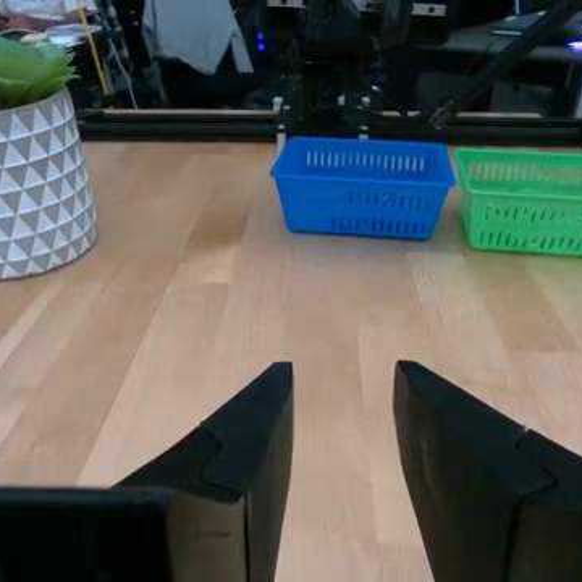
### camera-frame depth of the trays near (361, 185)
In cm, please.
approximately 42.6 centimetres

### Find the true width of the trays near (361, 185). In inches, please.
approximately 5.5 inches

